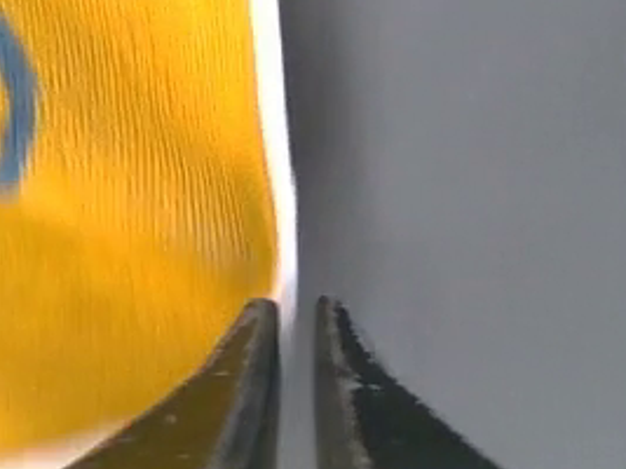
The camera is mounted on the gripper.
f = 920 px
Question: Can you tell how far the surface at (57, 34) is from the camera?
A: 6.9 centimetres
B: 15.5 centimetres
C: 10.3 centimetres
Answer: B

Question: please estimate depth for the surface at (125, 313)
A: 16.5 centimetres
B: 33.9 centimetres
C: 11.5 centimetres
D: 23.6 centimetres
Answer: A

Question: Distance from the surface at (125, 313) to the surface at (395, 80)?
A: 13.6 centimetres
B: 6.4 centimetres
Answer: B

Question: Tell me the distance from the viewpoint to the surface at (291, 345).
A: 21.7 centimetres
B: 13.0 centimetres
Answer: B

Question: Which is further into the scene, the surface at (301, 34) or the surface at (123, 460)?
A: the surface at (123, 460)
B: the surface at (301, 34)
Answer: B

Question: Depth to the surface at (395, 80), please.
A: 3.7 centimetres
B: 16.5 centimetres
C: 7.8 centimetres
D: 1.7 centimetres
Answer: B

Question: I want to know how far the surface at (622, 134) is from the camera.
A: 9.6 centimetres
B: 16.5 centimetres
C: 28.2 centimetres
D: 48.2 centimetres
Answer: B

